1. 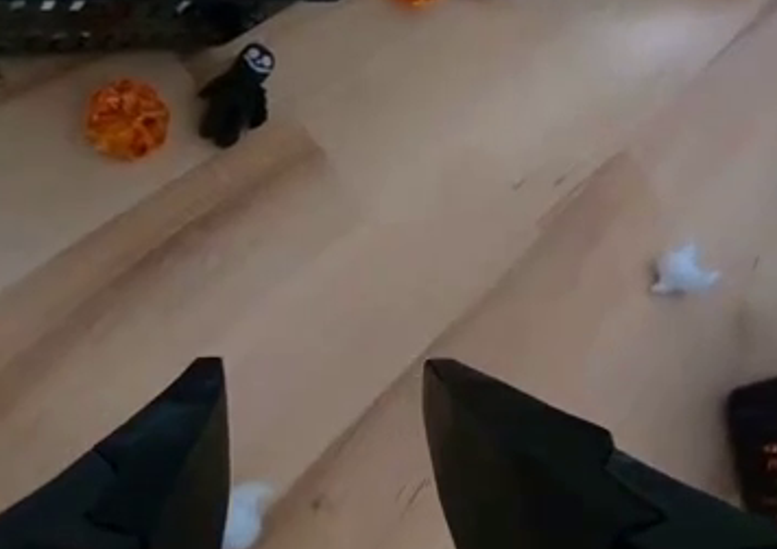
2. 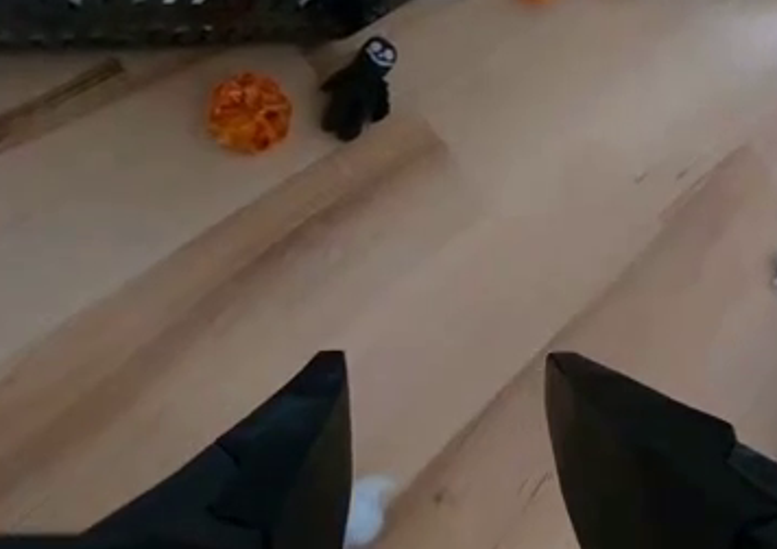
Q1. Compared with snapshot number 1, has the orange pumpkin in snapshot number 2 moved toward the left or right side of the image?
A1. right

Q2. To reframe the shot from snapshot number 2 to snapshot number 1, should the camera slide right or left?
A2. right

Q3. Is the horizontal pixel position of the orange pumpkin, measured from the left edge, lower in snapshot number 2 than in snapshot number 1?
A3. no

